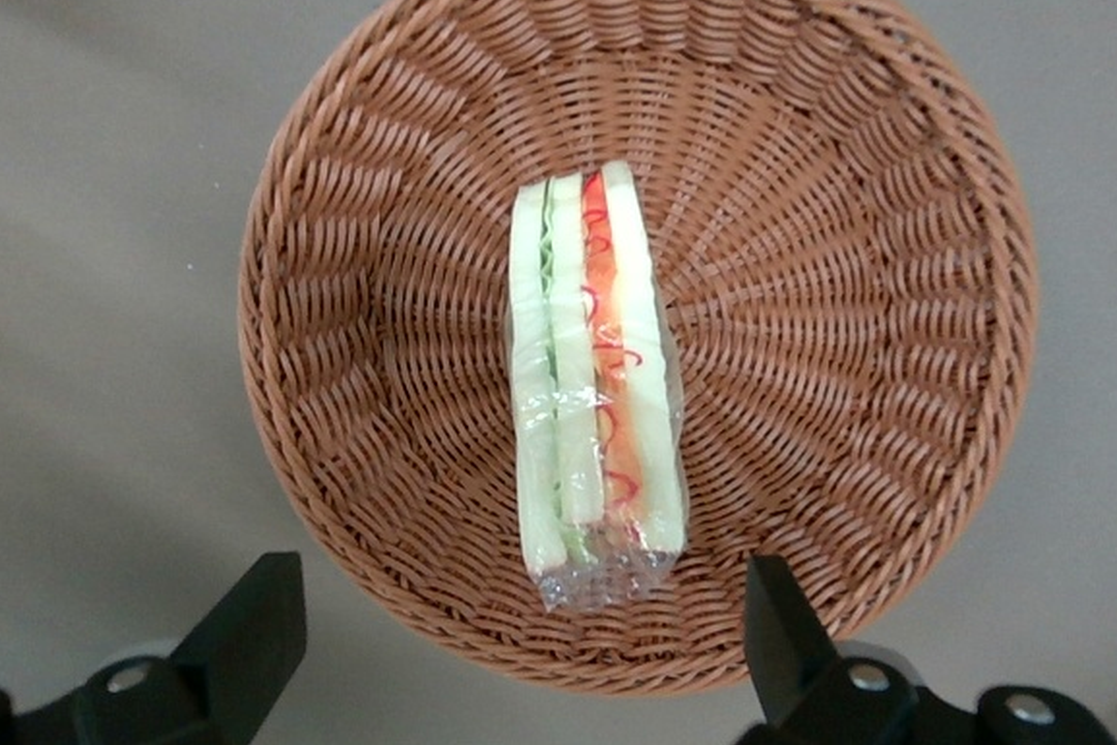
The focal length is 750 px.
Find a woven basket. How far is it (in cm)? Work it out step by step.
Pixel: (893, 200)
Edges: (269, 456), (1001, 150)
Span in pixels = √((1001 - 269)² + (456 - 150)²) = 793 px
Physical span ≈ 29.0 cm
Depth = focal length × physical span / span in pixels = 750 × 29.0 / 793 = 27.4 cm
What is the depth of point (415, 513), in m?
0.32
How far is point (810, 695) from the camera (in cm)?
10.1
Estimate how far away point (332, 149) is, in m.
0.28
